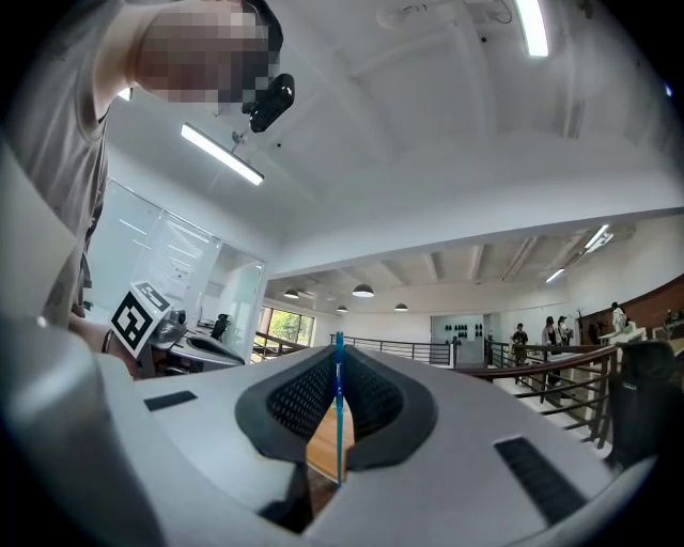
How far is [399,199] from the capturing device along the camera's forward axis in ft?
6.197

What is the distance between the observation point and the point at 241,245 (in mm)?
2651

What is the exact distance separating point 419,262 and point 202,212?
5.699 m

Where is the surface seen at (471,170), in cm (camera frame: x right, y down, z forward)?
(148.4, -114.5, 139.4)

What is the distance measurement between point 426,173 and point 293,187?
229.9 centimetres

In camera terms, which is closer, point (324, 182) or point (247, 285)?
point (324, 182)

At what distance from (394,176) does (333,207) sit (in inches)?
43.23

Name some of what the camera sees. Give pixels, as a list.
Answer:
- stick (339, 428)

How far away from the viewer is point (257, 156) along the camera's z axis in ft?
7.242

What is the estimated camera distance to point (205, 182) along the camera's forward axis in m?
2.205

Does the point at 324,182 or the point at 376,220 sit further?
the point at 324,182

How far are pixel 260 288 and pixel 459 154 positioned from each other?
12.426 ft

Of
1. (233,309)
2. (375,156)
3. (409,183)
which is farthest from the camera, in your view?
(233,309)

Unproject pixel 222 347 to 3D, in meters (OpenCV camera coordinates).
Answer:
(-0.181, 0.118, 0.196)

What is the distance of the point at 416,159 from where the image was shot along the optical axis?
1929mm

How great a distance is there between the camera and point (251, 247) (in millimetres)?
2813

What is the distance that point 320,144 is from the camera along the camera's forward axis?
212.5cm

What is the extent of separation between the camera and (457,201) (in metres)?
1.410
